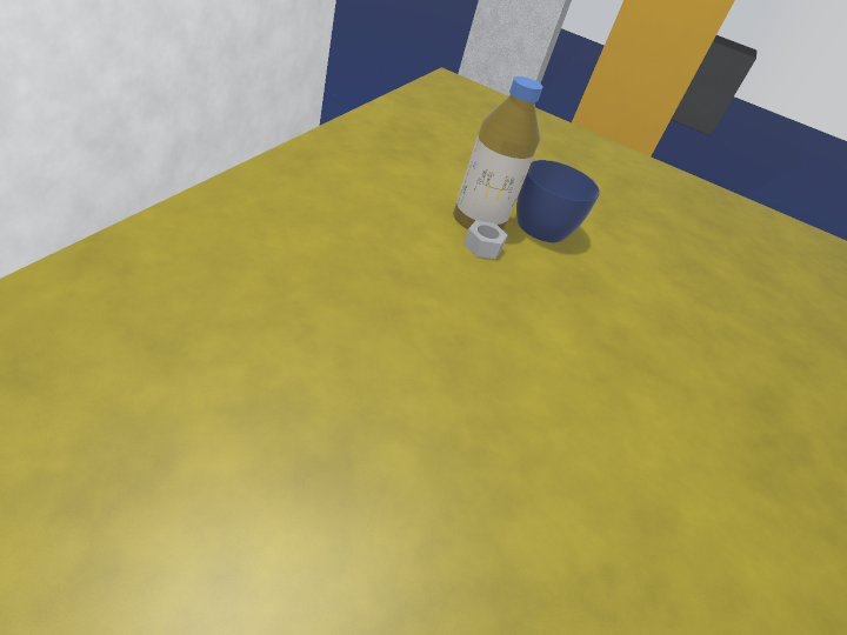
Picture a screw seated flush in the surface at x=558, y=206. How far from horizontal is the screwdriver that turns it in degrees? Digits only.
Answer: 2
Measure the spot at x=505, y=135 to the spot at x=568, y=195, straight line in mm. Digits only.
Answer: 160
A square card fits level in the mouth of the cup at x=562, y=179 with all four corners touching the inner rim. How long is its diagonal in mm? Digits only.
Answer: 85
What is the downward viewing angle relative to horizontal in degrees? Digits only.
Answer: 40
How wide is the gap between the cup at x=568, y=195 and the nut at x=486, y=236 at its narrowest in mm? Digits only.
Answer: 45
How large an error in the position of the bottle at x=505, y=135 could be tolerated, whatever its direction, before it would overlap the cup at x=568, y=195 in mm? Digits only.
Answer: 5
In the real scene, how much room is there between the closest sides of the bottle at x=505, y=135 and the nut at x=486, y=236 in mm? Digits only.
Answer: 5
